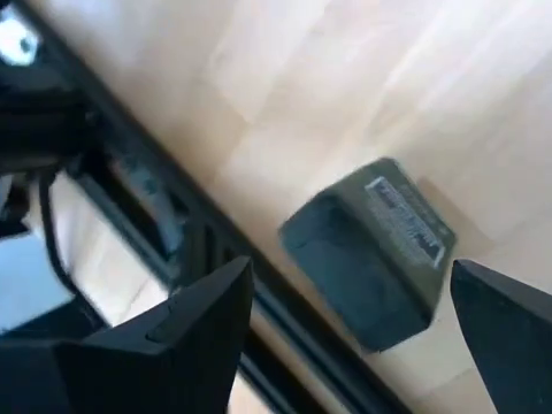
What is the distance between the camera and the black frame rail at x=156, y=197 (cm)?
~24.5 centimetres

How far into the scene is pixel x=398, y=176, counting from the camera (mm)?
~171 millimetres

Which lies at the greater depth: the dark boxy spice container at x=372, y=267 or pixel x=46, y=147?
Pixel x=46, y=147

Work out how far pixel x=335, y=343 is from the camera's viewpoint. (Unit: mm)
~228 millimetres

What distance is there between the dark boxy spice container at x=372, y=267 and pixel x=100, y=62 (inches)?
~9.9 inches

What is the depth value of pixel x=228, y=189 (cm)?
~24.8 centimetres

